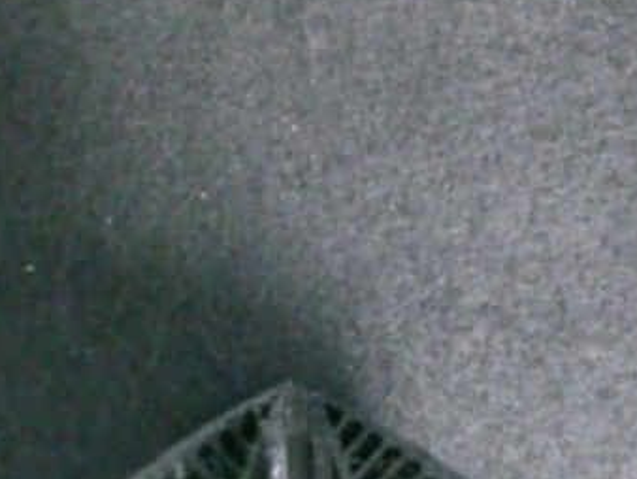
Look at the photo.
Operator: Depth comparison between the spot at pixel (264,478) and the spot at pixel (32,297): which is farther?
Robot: the spot at pixel (32,297)
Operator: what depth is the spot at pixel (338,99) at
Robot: The depth is 14.0 cm.
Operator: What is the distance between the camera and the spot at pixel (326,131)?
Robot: Roughly 13.9 cm.
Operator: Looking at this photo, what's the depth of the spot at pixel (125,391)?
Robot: Its depth is about 13.3 cm.
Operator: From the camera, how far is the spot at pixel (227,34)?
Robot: Roughly 14.2 cm.
